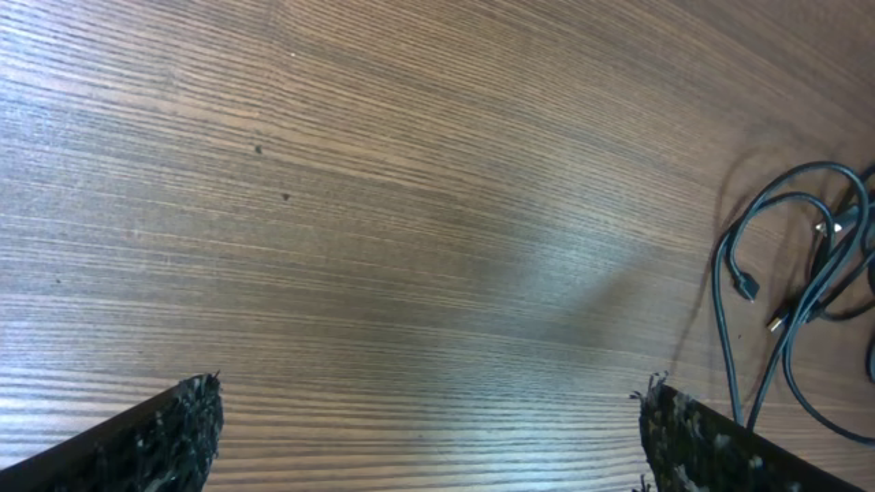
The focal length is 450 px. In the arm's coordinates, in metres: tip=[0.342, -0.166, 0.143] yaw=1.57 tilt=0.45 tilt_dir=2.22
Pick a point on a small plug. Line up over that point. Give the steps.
Small plug: at (745, 284)
Going straight down, the gripper lands at: (332, 257)
Gap right in the picture ≈ 0.328 m
Gap up in the picture ≈ -0.043 m
Picture right, in the arm's axes = (cos(yaw), sin(yaw)) = (cos(1.57), sin(1.57)) = (0.001, 1.000)
Picture up, in the arm's axes = (-sin(yaw), cos(yaw)) = (-1.000, 0.001)
Move = gap right * picture right + gap up * picture up = 0.328 * (0.001, 1.000) + (-0.043) * (-1.000, 0.001) = (0.043, 0.328) m
Target = tip + move = (0.342, -0.166) + (0.043, 0.328) = (0.385, 0.162) m
Length of the move = sqrt(0.043^2 + 0.328^2) = 0.331 m
Already lined up (within 0.02 m)? 0.331 >= 0.02, so no
